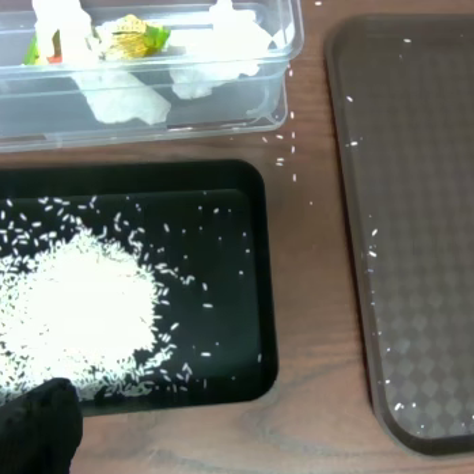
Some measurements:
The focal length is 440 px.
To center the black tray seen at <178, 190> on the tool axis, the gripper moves 9 centimeters to the left and 5 centimeters down.
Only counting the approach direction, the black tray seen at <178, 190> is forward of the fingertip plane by 29 centimeters.
